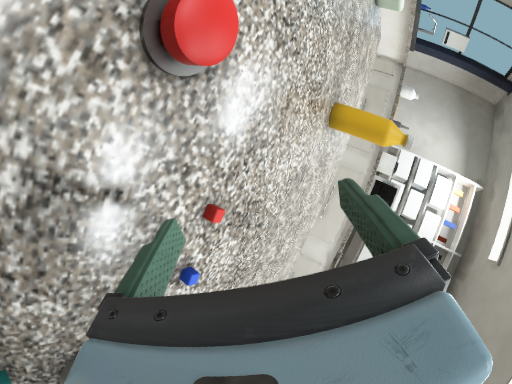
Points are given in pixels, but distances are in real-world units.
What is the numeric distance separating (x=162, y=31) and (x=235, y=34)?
0.166 feet

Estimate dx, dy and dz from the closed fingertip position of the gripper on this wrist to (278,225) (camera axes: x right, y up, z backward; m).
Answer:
(0.046, -0.056, -0.322)

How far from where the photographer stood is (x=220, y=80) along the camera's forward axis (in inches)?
7.10

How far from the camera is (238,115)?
0.727 ft

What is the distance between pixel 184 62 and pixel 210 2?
0.138 ft

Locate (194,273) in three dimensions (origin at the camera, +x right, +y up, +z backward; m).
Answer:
(-0.068, -0.091, -0.241)

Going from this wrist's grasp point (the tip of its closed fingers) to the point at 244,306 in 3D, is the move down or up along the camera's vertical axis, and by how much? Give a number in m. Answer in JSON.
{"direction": "down", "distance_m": 0.017}

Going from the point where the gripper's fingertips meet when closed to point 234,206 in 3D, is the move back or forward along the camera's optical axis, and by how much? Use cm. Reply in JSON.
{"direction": "forward", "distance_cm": 13.6}

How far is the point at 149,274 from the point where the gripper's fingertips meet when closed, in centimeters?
7.8

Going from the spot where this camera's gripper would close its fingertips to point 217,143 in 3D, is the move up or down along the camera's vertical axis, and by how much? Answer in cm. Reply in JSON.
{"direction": "up", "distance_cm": 5.9}

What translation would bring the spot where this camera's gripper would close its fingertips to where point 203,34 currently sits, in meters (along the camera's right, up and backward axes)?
(-0.032, 0.106, 0.040)

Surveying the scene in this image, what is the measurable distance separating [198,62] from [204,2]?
38 millimetres

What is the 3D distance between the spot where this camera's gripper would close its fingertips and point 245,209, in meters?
0.166

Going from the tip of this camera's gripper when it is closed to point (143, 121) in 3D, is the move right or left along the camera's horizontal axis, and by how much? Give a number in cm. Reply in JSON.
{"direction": "left", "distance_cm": 7.6}

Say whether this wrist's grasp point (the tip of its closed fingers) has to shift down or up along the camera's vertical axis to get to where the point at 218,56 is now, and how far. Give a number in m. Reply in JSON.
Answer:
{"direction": "up", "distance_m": 0.101}

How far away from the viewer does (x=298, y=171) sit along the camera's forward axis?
0.446 metres

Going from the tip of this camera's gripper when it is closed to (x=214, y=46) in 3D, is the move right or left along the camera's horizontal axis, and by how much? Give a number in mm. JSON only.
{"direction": "left", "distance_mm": 27}

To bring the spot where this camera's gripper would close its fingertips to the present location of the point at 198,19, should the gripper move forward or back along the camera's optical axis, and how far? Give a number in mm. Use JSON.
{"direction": "back", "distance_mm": 49}

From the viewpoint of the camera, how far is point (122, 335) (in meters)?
0.052

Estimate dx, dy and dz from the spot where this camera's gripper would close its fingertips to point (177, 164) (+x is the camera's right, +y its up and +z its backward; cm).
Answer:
(-6.5, 3.6, -2.8)
